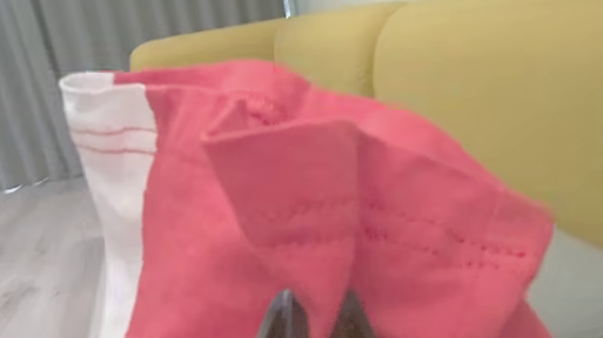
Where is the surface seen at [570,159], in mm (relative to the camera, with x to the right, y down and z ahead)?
(390, -14, 835)

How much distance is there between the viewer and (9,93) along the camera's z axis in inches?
132.06

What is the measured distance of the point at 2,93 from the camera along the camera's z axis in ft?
10.911

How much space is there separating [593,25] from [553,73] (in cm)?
8.8

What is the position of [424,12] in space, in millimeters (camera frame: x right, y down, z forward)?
(272, -341, 1323)

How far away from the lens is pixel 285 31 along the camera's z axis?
8.365 ft

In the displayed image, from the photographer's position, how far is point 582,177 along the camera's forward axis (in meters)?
0.813

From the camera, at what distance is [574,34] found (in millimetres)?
824

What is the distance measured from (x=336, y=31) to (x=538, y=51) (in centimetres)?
101.0

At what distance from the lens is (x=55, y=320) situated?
5.134 feet

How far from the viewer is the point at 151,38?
3508mm

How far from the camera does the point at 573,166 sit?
2.727 ft

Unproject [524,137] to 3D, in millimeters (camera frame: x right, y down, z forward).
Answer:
(361, -50, 941)

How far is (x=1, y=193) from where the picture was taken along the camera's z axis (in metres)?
3.365
